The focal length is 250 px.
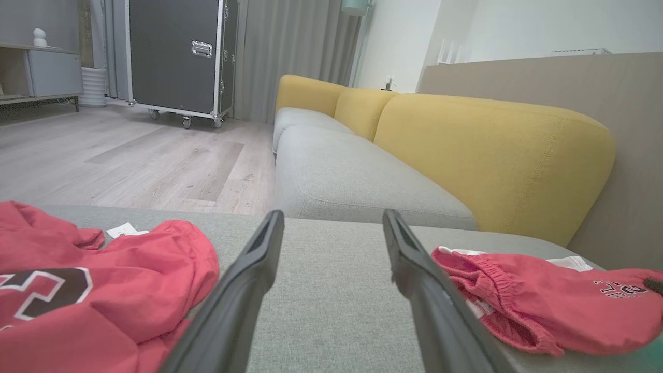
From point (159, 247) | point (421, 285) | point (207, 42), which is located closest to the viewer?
point (421, 285)

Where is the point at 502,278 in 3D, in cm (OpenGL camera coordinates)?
(17.0, -7.9, -24.8)

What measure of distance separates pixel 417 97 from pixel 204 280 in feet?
4.472

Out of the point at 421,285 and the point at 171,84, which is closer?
the point at 421,285

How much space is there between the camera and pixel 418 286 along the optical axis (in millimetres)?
74

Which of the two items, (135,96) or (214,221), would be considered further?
(135,96)

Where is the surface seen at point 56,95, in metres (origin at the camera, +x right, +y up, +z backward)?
(-2.053, 0.773, -1.770)

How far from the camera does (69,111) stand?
6.665 feet

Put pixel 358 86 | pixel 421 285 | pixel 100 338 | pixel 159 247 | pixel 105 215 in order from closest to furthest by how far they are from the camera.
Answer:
pixel 421 285 → pixel 100 338 → pixel 159 247 → pixel 105 215 → pixel 358 86

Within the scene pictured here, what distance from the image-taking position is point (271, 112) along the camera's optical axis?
336.5cm

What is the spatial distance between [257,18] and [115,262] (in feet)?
11.639

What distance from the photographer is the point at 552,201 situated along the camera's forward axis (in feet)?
2.241

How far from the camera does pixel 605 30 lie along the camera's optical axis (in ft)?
3.068

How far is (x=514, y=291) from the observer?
0.242 meters

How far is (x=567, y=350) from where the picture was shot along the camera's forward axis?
0.806 ft

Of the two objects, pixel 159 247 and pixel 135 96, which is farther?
pixel 135 96

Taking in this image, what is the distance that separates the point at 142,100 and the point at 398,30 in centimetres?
225.5

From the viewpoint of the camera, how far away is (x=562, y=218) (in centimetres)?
71.8

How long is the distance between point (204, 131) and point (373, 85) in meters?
1.698

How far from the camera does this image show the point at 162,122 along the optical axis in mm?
2310

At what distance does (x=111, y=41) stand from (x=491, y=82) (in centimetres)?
371.9

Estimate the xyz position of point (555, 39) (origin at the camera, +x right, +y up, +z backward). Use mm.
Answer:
(1055, 755, -1138)

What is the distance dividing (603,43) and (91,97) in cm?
361.0
